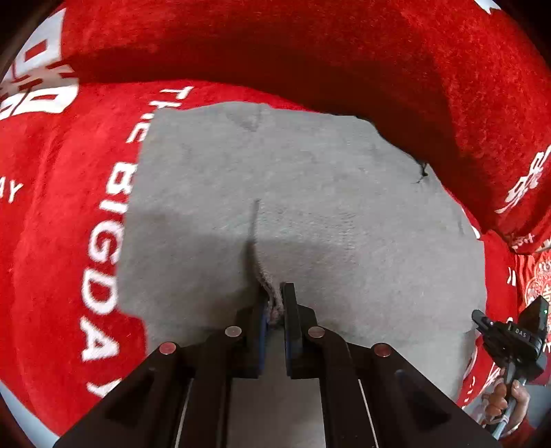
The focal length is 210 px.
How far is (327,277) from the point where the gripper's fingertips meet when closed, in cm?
3.8

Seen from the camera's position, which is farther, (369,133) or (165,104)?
(369,133)

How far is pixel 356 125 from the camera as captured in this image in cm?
19.4

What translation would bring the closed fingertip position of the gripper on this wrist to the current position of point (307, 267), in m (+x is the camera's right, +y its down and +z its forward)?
(0.021, -0.013, 0.011)

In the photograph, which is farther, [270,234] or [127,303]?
[270,234]

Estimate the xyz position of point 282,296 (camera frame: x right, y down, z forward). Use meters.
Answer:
(0.003, 0.035, 0.117)

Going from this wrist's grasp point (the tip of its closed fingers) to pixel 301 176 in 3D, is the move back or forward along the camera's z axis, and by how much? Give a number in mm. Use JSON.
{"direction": "forward", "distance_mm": 27}

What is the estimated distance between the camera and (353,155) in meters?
0.186

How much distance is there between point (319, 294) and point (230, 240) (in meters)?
0.070

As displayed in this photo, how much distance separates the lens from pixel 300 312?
0.098 metres

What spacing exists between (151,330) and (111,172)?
0.124m

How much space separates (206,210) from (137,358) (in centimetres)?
11.1

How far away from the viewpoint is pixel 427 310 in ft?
0.553

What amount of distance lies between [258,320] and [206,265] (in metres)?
0.050

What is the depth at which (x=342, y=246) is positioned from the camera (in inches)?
6.05

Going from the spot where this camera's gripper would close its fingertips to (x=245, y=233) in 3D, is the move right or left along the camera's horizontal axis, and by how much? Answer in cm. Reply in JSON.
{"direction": "left", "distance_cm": 2.0}

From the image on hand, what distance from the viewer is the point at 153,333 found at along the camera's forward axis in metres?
0.099

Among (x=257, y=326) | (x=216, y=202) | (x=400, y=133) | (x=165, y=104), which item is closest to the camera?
(x=257, y=326)

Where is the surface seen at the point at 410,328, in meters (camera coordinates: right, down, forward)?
(0.124, 0.087, 0.155)

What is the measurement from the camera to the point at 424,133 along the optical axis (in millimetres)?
180

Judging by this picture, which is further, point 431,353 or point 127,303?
point 431,353

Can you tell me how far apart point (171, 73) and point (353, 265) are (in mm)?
259

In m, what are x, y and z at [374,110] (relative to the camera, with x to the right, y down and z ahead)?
(0.101, -0.129, 0.177)

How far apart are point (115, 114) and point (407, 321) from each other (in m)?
0.348

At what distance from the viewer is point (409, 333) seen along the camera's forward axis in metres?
0.154

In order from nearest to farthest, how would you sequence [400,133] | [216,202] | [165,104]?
1. [216,202]
2. [165,104]
3. [400,133]

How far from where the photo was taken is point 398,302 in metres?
0.158
